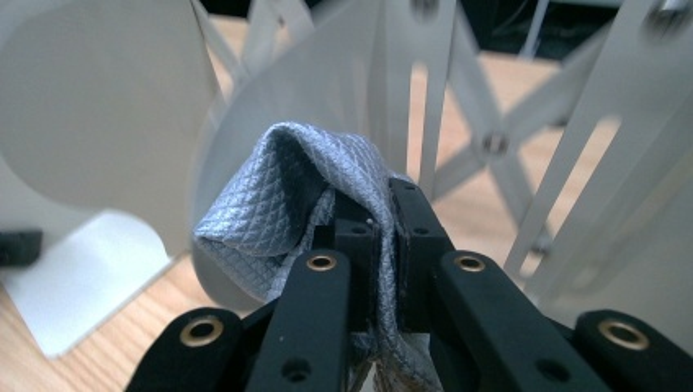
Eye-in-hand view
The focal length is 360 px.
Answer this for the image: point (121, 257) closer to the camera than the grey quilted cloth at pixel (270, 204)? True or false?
false

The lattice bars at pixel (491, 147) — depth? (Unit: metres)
0.140 m

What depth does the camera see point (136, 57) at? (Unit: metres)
0.150 m

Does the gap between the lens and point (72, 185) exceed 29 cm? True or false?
false

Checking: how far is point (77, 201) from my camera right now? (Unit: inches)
5.6 in

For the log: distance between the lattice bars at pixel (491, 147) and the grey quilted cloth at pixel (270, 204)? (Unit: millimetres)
90 mm

